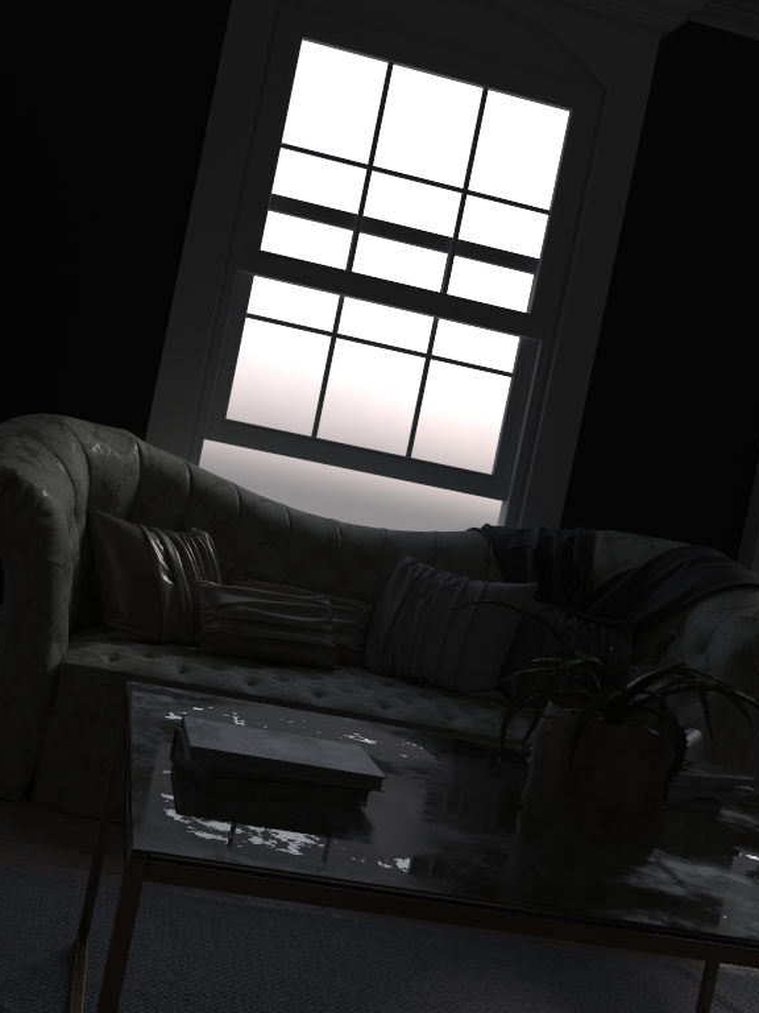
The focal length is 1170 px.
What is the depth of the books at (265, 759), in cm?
193.5
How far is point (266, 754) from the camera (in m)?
1.86
